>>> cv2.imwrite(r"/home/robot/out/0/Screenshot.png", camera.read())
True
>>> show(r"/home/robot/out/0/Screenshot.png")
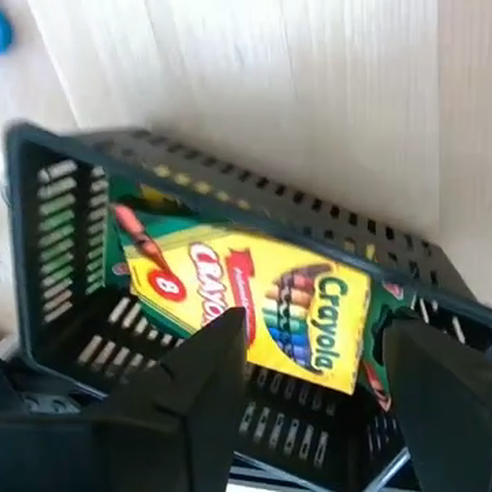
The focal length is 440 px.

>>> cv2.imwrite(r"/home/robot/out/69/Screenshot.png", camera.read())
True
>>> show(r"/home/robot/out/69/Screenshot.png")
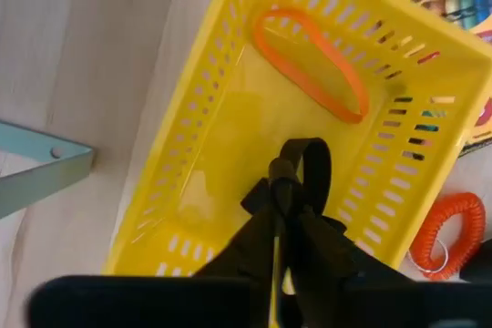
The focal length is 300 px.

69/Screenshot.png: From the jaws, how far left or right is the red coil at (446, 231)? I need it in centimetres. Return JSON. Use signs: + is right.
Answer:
{"right_cm": 11}
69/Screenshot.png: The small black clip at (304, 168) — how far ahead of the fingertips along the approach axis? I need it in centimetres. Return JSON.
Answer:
{"estimate_cm": 4}
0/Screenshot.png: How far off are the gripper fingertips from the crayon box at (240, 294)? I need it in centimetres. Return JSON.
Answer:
{"estimate_cm": 5}
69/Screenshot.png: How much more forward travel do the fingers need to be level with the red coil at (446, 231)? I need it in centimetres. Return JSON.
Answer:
{"estimate_cm": 6}
